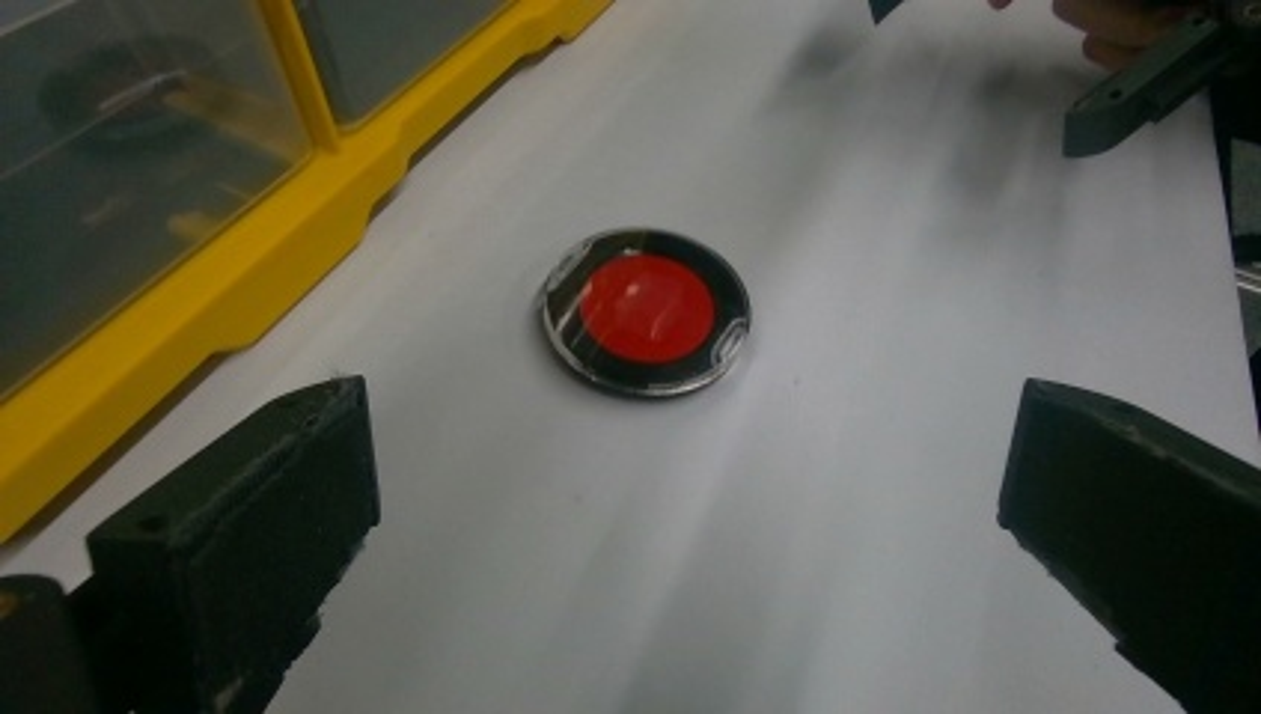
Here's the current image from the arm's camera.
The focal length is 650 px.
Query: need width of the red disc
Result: The physical width of the red disc comes out to 39 millimeters.
